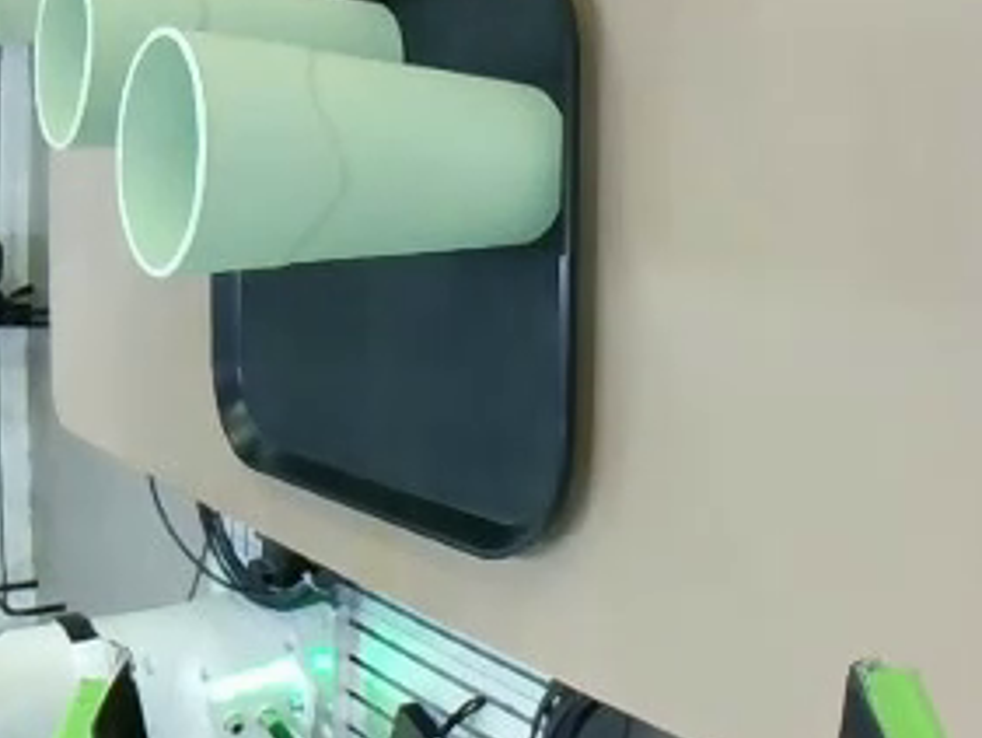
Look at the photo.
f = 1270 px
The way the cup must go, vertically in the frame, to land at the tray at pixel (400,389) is down.
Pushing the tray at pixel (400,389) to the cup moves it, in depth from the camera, closer
